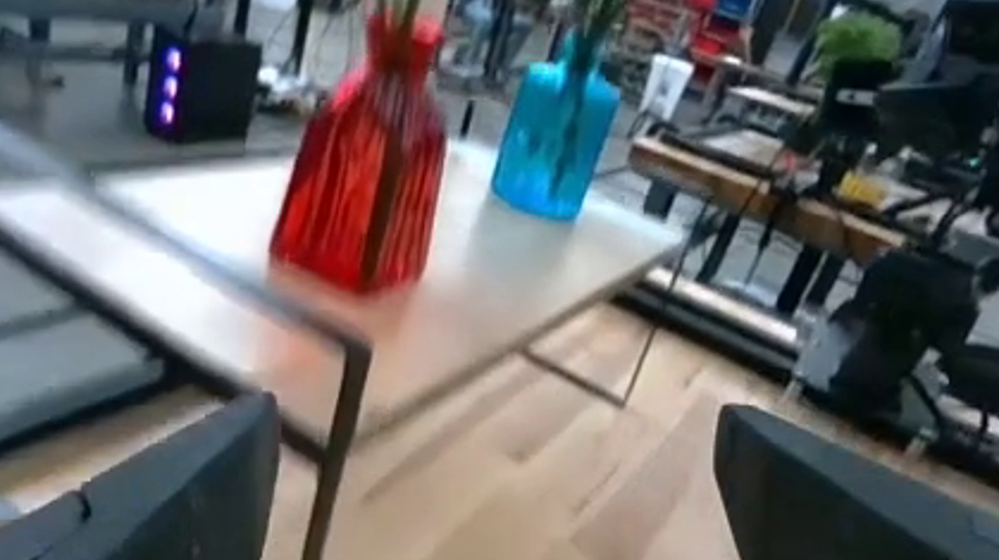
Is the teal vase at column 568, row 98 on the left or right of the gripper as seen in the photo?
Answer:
Right.
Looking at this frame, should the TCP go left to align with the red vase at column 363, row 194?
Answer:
Yes.
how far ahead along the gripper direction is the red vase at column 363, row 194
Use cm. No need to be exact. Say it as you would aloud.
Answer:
Twenty-one centimetres.
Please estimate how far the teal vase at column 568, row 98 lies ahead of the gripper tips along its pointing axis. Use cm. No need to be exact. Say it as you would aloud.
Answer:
Thirty-nine centimetres.
